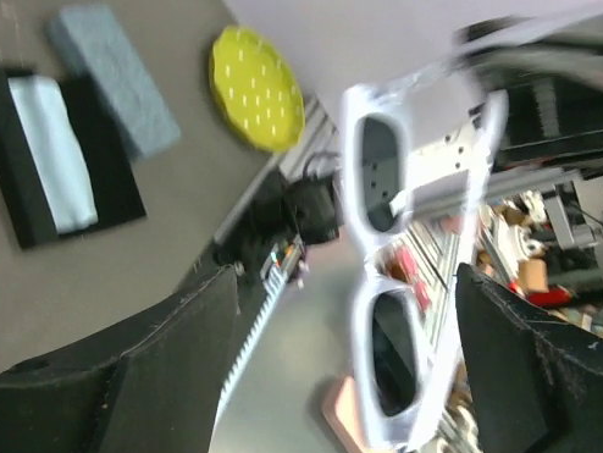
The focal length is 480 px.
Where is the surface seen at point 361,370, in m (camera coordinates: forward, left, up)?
(0.186, -0.024, -0.056)

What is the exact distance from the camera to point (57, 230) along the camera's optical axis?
43.1cm

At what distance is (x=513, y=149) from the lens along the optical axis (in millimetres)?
222

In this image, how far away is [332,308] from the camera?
0.77m

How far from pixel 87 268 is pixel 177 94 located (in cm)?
25.6

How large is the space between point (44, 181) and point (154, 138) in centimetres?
11.9

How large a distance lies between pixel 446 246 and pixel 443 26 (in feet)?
2.10

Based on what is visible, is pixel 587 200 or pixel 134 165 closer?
pixel 134 165

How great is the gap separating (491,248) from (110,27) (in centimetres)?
121.5

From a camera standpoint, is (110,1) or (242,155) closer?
(110,1)

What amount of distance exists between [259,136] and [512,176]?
0.45 m

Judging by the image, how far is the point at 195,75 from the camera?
65.2 centimetres

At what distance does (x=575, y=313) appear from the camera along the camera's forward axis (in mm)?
3622

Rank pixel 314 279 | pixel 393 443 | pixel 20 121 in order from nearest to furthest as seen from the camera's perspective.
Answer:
pixel 393 443, pixel 20 121, pixel 314 279

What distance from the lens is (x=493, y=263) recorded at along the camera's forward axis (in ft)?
4.77

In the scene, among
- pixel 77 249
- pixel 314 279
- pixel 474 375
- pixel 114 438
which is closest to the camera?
pixel 114 438

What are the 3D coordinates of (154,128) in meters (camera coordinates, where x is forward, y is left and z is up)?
(0.534, 0.160, 0.107)

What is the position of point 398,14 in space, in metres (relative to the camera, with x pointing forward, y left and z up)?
(0.713, -0.149, 0.326)

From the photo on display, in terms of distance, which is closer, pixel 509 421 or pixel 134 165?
pixel 509 421

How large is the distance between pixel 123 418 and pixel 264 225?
56.5 centimetres

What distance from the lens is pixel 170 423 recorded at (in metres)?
0.10

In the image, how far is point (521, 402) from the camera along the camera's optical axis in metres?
0.09

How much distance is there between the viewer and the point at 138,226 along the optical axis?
53.2 cm
